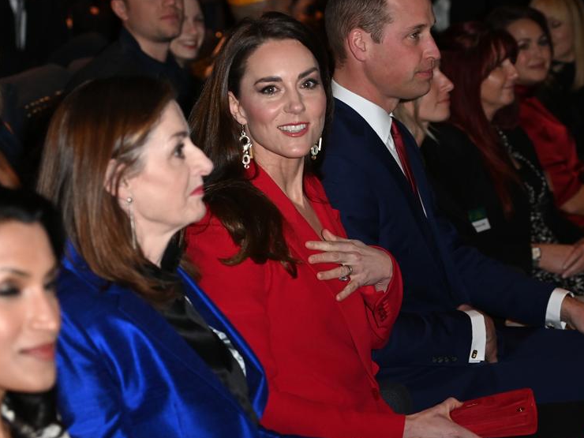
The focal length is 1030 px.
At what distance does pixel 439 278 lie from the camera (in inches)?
112

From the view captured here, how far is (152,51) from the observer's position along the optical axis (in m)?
4.72

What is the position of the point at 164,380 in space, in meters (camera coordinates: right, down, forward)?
(-0.22, 0.28, 1.75)

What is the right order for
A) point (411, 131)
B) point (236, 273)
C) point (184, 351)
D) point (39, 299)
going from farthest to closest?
point (411, 131)
point (236, 273)
point (184, 351)
point (39, 299)

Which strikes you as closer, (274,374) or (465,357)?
(274,374)

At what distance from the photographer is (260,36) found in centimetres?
242

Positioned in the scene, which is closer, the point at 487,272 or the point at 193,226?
the point at 193,226

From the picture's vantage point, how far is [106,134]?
5.77 ft

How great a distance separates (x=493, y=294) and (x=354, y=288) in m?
0.84

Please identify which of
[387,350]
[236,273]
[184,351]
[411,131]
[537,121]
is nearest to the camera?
[184,351]

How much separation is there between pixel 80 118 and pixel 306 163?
3.10 ft

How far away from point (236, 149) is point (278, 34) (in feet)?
0.95

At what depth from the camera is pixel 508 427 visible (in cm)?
219

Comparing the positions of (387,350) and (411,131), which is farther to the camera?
(411,131)

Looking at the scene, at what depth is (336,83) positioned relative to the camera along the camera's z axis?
9.72ft

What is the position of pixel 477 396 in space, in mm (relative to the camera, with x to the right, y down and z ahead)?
(474, 454, 2636)

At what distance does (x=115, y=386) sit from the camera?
1705 mm

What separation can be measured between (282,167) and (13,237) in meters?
1.11

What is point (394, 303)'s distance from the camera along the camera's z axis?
251cm

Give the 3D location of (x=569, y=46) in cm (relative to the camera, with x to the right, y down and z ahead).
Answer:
(136, -84, 511)

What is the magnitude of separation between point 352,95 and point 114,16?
3326 mm

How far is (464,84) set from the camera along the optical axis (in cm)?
372

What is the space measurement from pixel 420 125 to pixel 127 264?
1.91 meters
